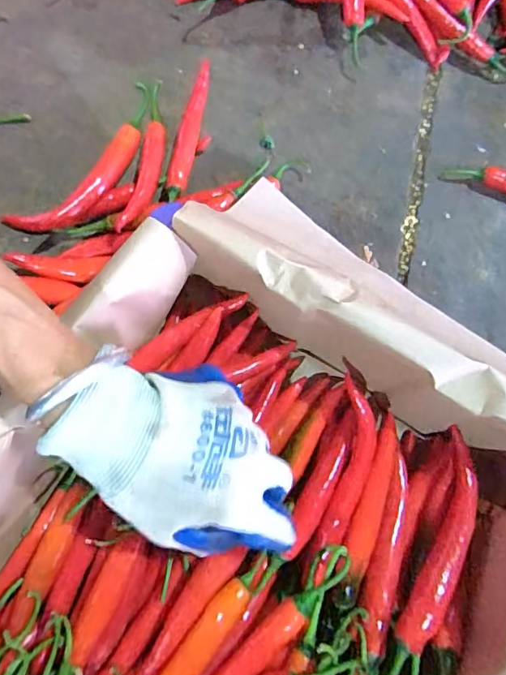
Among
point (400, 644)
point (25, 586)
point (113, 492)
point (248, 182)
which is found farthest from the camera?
point (248, 182)

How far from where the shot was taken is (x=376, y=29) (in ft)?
1.541

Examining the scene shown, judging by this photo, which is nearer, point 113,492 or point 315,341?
point 113,492

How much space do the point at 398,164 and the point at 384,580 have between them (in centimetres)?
35.0

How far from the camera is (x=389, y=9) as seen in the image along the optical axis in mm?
457

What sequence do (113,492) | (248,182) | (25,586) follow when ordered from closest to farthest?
(113,492) < (25,586) < (248,182)

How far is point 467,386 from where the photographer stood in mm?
306

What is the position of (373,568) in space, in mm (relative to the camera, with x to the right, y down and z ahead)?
(81, 150, 361)

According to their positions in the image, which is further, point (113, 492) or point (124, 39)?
point (124, 39)

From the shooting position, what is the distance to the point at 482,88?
1.557ft

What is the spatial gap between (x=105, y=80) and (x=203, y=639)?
0.485 m

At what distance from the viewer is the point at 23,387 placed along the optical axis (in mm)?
257

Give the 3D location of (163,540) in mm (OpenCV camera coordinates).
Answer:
(-47, 105, 285)

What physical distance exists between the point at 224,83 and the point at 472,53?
9.93 inches

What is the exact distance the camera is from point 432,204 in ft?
1.519

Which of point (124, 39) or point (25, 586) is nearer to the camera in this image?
point (25, 586)

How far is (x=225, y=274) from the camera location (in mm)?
362

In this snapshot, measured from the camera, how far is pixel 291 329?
0.378 m

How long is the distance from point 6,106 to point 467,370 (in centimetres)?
49.0

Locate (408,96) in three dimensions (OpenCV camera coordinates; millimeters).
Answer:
(158, -245, 473)

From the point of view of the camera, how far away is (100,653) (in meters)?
0.372

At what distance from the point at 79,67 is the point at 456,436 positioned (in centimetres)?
48.8

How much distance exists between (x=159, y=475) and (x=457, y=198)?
0.371 m
